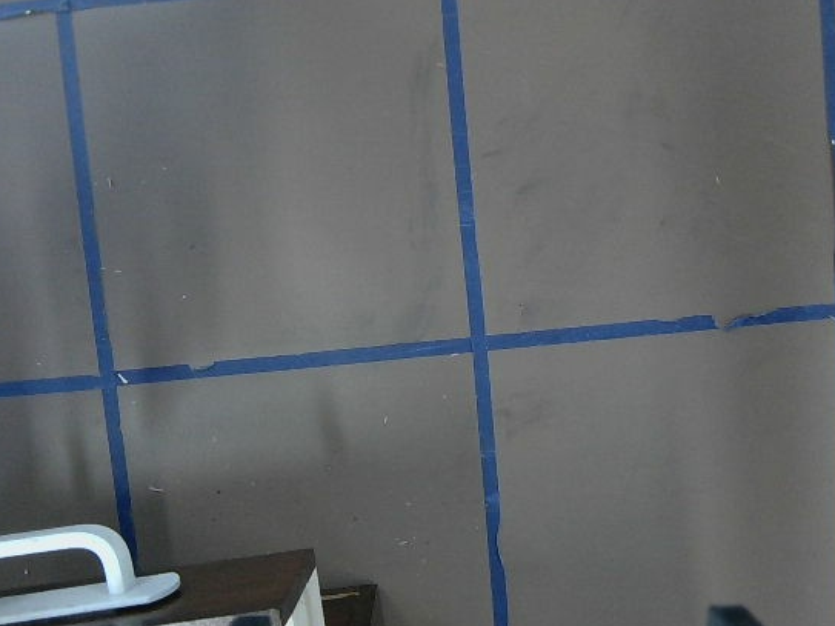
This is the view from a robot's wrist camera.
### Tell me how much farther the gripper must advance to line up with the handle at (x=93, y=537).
19 centimetres

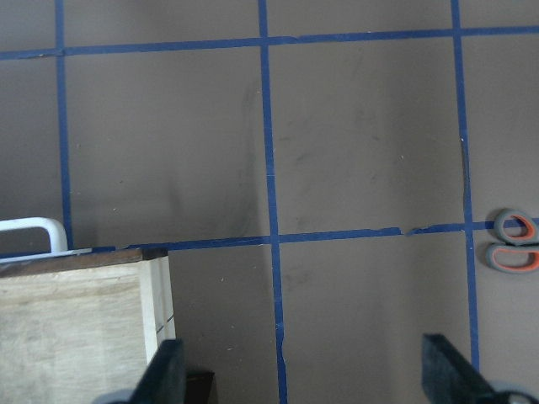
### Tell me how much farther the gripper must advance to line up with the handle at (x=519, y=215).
32 centimetres

